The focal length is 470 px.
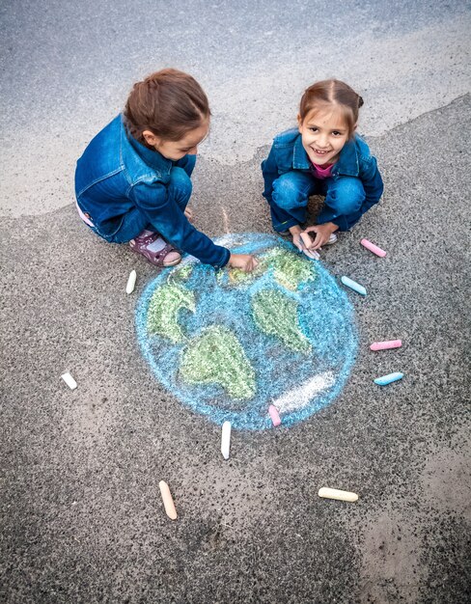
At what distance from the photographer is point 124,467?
2.35 metres

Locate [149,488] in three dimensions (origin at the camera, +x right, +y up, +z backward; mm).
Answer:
(-423, -914, -2293)

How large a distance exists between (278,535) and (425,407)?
3.28ft

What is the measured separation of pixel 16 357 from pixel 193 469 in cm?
124

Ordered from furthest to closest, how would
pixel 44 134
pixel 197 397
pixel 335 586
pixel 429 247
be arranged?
pixel 44 134
pixel 429 247
pixel 197 397
pixel 335 586

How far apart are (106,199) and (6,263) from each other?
0.94 meters

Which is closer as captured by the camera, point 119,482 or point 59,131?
point 119,482

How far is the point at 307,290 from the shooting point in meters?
2.88

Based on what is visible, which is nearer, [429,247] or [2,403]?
[2,403]

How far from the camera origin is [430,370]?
2.56m

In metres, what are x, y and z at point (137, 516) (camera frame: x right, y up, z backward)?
(-0.47, -1.02, -2.23)

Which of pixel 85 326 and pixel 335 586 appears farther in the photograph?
pixel 85 326

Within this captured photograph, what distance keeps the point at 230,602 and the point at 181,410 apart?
0.90m

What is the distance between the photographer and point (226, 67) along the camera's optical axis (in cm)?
418

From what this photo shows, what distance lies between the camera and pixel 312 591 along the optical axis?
6.72 feet

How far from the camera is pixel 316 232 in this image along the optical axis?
304 centimetres

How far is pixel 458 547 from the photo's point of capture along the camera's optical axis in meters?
2.12

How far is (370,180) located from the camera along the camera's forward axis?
9.21ft

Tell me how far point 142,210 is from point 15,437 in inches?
54.0

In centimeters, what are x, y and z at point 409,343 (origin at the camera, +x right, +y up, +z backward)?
(99, -23, -267)

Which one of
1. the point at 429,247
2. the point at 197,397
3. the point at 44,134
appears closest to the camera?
the point at 197,397

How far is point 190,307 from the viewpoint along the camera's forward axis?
9.31ft

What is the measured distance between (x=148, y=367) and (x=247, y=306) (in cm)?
69
